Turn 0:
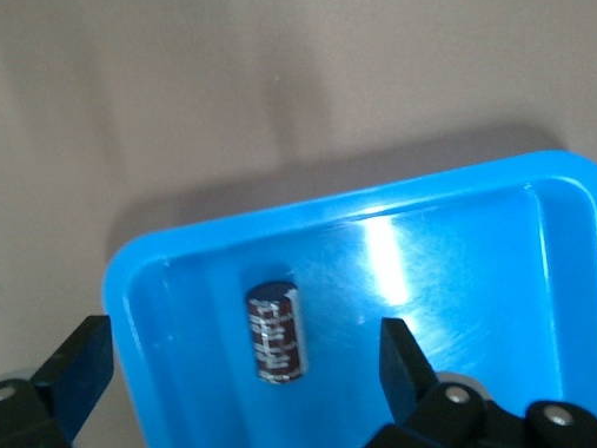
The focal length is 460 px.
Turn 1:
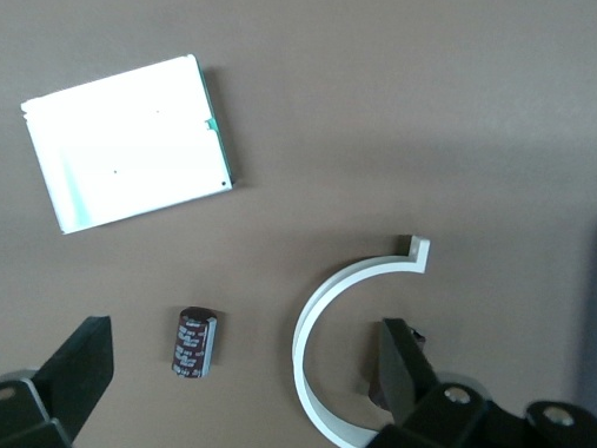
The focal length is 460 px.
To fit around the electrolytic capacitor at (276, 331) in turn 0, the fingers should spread 2.6 centimetres.
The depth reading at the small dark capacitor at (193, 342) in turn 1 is 35.3 centimetres.
